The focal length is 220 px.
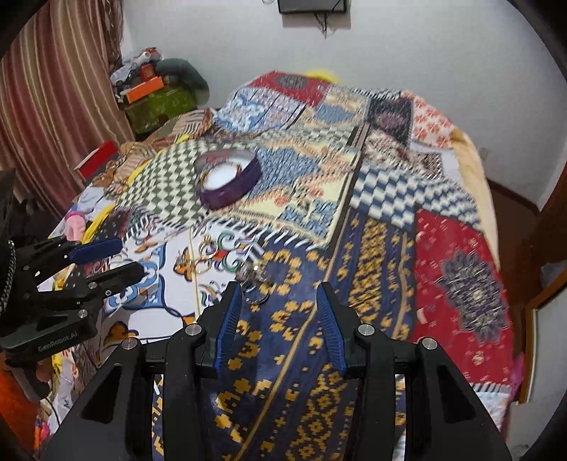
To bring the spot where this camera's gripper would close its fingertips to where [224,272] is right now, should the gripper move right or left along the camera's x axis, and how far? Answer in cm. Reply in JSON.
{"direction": "left", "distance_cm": 4.5}

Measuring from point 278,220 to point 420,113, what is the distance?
60.3cm

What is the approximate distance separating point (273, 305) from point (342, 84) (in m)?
1.45

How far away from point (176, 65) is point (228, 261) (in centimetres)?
168.9

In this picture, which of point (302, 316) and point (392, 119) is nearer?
point (302, 316)

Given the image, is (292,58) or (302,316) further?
(292,58)

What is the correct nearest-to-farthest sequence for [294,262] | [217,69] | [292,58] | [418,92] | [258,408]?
[258,408] → [294,262] → [418,92] → [292,58] → [217,69]

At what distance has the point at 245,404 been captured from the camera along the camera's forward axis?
0.09 metres

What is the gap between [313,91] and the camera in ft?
1.93

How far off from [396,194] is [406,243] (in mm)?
73

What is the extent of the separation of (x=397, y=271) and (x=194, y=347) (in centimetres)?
18.9

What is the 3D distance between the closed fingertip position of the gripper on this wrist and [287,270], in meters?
0.05

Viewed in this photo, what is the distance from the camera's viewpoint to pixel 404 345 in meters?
0.07

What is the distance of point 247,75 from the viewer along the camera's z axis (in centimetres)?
125.9

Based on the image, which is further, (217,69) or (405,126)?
(217,69)

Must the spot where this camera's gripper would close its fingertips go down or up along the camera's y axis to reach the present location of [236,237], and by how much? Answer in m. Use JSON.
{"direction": "up", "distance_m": 0.034}

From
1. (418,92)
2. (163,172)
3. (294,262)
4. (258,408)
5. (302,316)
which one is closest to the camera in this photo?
(258,408)

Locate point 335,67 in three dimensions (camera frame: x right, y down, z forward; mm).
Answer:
(365, -1035, 1029)

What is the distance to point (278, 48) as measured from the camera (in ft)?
3.41

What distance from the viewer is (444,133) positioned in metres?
0.42

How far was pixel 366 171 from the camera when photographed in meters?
0.26

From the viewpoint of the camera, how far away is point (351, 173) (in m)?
0.26

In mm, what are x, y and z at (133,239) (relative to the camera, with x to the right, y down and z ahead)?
(-195, 6, 253)

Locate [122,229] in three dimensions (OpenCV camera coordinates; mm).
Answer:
(-223, -8, 262)

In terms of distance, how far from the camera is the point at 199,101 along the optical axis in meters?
1.56

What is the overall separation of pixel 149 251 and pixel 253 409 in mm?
199

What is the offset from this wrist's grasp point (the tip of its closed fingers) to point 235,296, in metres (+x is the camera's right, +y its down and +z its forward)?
(-0.021, -0.006, -0.025)
